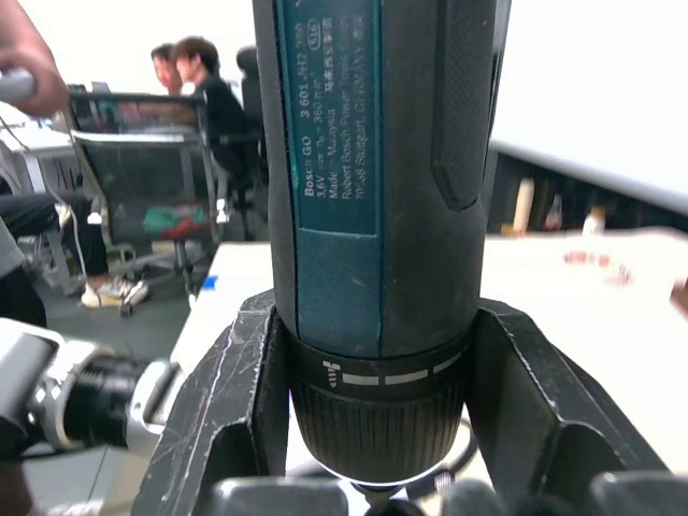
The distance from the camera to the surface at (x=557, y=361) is 6.5cm.
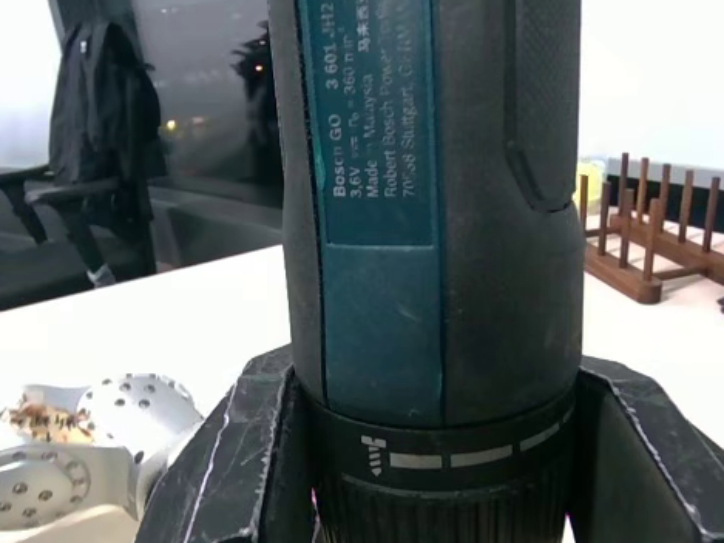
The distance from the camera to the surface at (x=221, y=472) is 6.2cm.
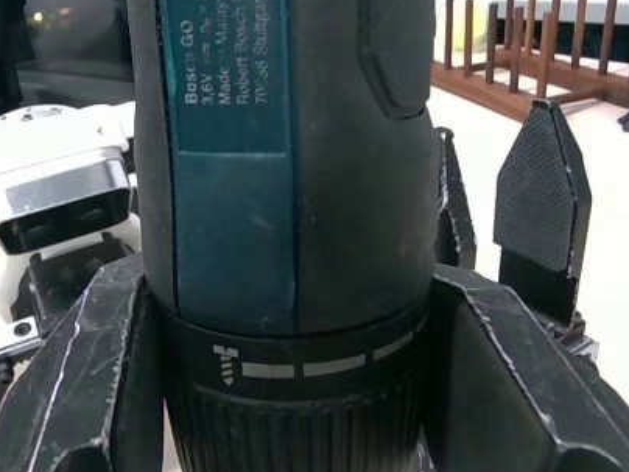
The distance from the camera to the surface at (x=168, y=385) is 8.1cm.
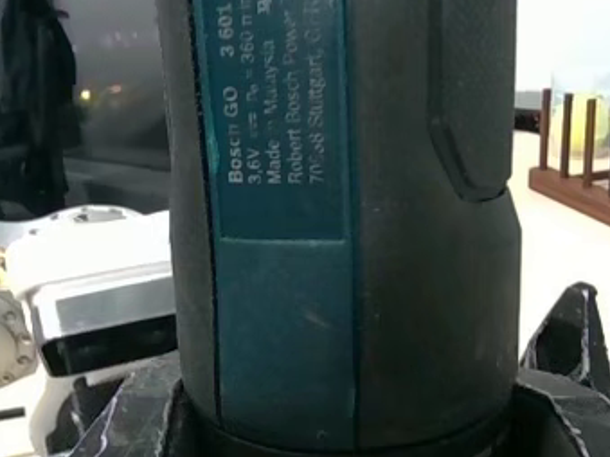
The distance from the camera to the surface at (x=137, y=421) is 7.1cm.
